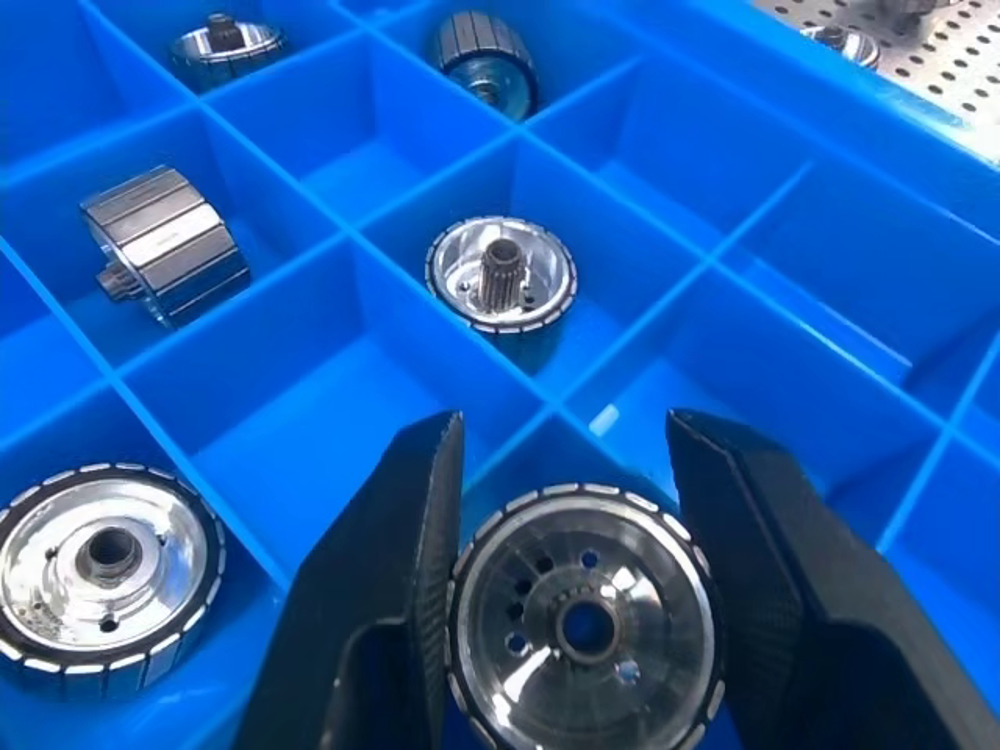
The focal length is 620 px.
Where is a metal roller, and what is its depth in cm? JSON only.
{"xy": [113, 550], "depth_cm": 10.2}
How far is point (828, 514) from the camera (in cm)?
6.5
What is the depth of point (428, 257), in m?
0.14
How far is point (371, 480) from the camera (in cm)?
7.6
